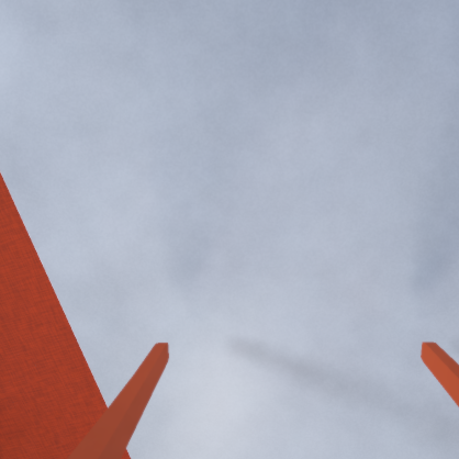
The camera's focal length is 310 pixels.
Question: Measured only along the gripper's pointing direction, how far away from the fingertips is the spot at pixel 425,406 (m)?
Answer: 0.017 m

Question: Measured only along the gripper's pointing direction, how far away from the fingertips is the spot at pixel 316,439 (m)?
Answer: 0.018 m

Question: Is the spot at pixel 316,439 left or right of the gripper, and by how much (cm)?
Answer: right 1.2 cm

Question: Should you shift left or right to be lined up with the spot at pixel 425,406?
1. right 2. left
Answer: 1

